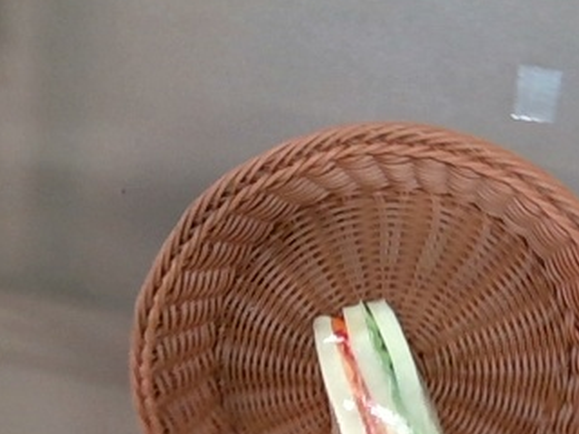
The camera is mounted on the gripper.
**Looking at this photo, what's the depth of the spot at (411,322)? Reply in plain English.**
Maybe 414 millimeters.

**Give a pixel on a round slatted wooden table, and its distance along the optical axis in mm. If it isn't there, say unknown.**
unknown

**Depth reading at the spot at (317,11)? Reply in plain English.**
Maybe 418 millimeters.

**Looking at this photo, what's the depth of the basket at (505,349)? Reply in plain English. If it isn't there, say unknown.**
About 409 millimeters from the camera.

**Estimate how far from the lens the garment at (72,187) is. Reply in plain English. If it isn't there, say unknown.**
unknown

